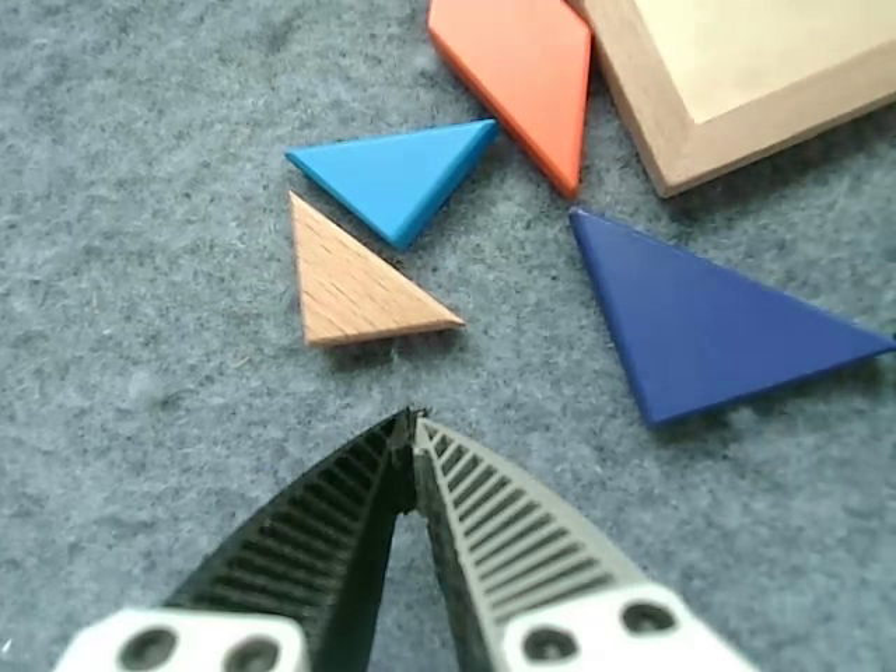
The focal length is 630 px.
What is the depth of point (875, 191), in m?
0.128
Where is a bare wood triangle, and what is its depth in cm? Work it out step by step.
Pixel: (352, 280)
Endpoints: (312, 344), (378, 256)
Size in the image = sqrt((378 - 312)^2 + (344 - 256)^2) = 110 px
Actual size ≈ 2.3 cm
Depth = focal length * actual size / size in the image = 630 * 2.3 / 110 = 13.2 cm
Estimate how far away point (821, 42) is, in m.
0.130
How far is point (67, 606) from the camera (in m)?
0.149
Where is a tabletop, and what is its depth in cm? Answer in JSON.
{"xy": [128, 352], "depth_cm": 15.1}
